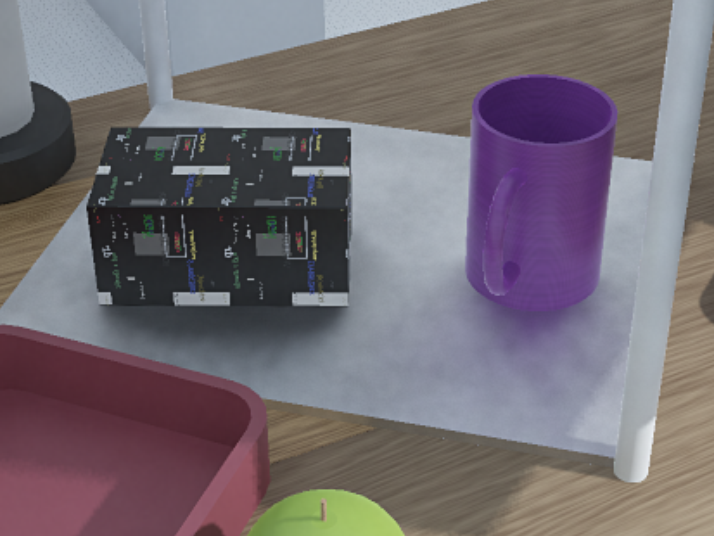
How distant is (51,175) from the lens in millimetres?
901

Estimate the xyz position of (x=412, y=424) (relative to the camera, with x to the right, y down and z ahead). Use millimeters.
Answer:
(27, 77, 723)

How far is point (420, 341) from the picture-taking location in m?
0.774

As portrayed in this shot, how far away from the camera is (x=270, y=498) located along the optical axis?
69.1cm

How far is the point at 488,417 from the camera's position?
0.726 m

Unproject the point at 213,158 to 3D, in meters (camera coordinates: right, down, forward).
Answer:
(-0.078, -0.059, 0.800)

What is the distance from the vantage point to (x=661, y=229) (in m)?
0.613

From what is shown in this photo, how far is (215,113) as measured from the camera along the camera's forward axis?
0.970 metres

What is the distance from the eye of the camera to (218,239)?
774mm

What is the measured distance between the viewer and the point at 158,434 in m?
0.722

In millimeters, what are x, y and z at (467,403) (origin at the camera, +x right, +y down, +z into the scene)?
(55, 67, 734)

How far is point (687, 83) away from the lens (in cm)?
57.2
